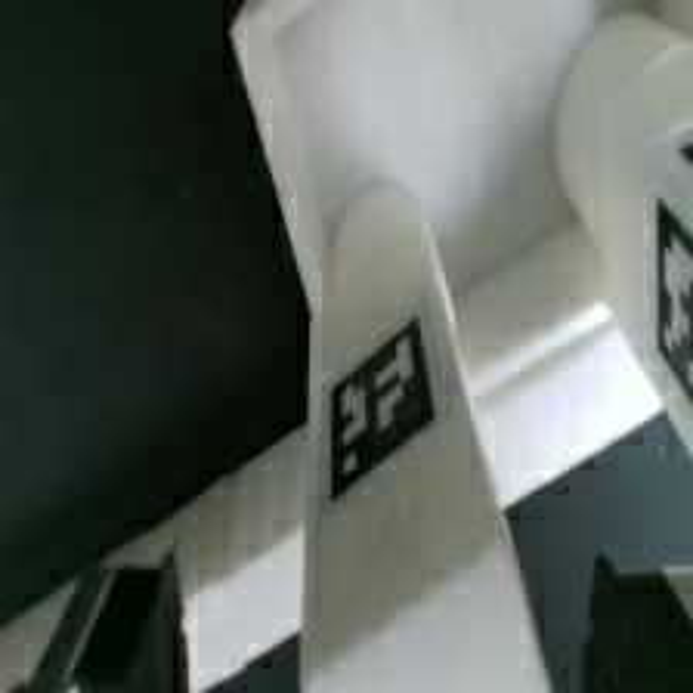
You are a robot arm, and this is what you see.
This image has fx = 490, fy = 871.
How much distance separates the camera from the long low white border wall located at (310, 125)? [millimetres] about 131 millimetres
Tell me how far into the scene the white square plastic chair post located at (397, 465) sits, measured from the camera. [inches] about 3.1 inches
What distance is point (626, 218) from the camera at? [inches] about 4.0 inches
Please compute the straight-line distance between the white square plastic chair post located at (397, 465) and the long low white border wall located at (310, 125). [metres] about 0.071 metres
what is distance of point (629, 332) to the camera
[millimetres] about 110 millimetres
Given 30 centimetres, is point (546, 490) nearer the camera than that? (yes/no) yes
